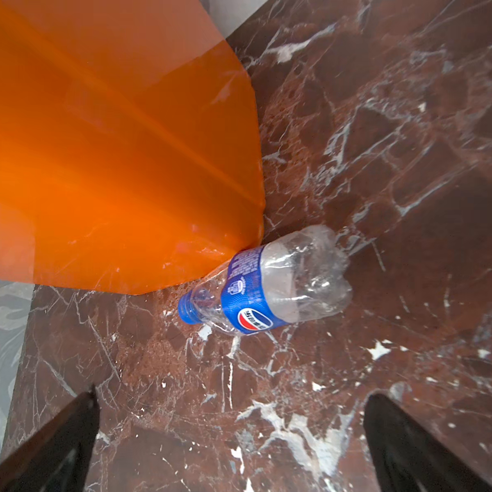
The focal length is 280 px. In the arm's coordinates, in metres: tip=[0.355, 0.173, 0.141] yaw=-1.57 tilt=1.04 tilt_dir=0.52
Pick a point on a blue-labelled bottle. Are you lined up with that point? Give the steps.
Blue-labelled bottle: pixel (280, 284)
Spot straight below the gripper: (350, 385)
Offset right in the image ~ -0.021 m
Offset up in the image ~ 0.059 m
Image right, in the arm's axes = (cos(yaw), sin(yaw)) = (cos(-1.57), sin(-1.57)) = (0.001, -1.000)
Image up, in the arm's axes = (-sin(yaw), cos(yaw)) = (1.000, 0.001)
Move = offset right * image right + offset up * image up = -0.021 * (0.001, -1.000) + 0.059 * (1.000, 0.001) = (0.059, 0.021) m
Goal = tip + move = (0.355, 0.173) + (0.059, 0.021) = (0.414, 0.194) m
Distance to move = sqrt(0.059**2 + 0.021**2) = 0.063 m
Lined up (within 0.02 m)? 0.063 >= 0.02, so no
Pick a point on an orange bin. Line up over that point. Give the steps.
Orange bin: pixel (53, 139)
Spot straight below the gripper: (350, 385)
Offset right in the image ~ -0.052 m
Offset up in the image ~ 0.100 m
Image right, in the arm's axes = (cos(yaw), sin(yaw)) = (cos(-1.57), sin(-1.57)) = (0.001, -1.000)
Image up, in the arm's axes = (-sin(yaw), cos(yaw)) = (1.000, 0.001)
Move = offset right * image right + offset up * image up = -0.052 * (0.001, -1.000) + 0.100 * (1.000, 0.001) = (0.100, 0.052) m
Goal = tip + move = (0.355, 0.173) + (0.100, 0.052) = (0.455, 0.225) m
Distance to move = sqrt(0.100**2 + 0.052**2) = 0.113 m
Lined up before the move (within 0.02 m)? 0.113 >= 0.02, so no
